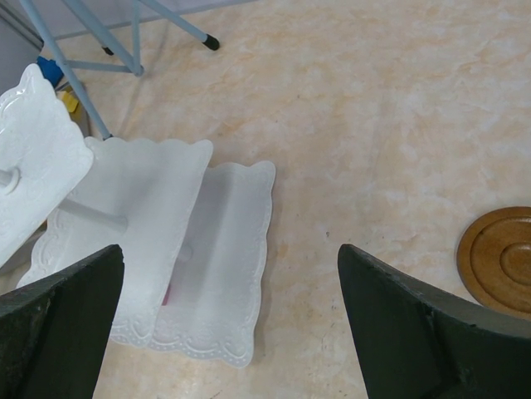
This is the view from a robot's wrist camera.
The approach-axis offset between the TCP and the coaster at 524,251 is 4 inches.
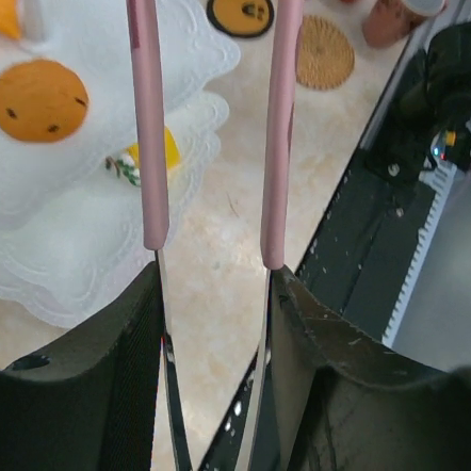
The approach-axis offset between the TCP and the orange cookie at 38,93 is 4 inches.
